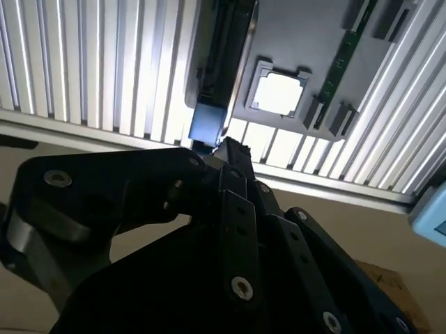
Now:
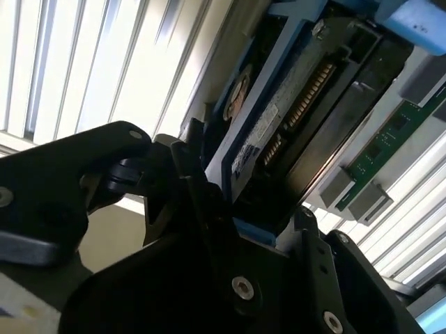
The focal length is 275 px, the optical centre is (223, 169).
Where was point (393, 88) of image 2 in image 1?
[334, 24]
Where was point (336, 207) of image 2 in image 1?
[314, 127]
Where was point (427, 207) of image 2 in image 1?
[400, 117]
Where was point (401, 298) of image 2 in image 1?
[403, 207]
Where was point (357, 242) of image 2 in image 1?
[349, 161]
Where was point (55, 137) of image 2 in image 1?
[101, 120]
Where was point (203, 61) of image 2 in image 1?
[189, 39]
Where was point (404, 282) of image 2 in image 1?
[403, 191]
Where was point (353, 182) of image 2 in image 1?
[322, 104]
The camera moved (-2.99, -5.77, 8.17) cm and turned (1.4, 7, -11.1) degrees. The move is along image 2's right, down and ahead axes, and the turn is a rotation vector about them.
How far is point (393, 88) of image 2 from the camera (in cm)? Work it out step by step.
Match in image 1: (334, 24)
Lens distortion: small
With the camera's turn undone = (334, 24) rotated by (-1.4, -7, 11.1) degrees = (319, 58)
Parallax in x = 319 - 393 = -74 px
Pixels from centre = 319 - 223 = 96 px
Depth = (focal length · move right - pixels from centre · move ahead) / parallax = (275 · (-2.99) - 96 · 8.17) / (-74) = (-822.25 - 784.32) / (-74) = -1606.57 / (-74) = 21.7 cm
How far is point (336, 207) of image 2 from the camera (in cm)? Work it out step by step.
Match in image 1: (314, 127)
Lens distortion: small
With the camera's turn undone = (314, 127) rotated by (-1.4, -7, 11.1) degrees = (283, 150)
Parallax in y = 150 - 207 = -57 px
Pixels from centre = 150 - 169 = -19 px
Depth = (focal length · move down - pixels from centre · move ahead) / parallax = (275 · (-5.77) - (-19) · 8.17) / (-57) = (-1586.75 - (-155.23)) / (-57) = -1431.52 / (-57) = 25.1 cm
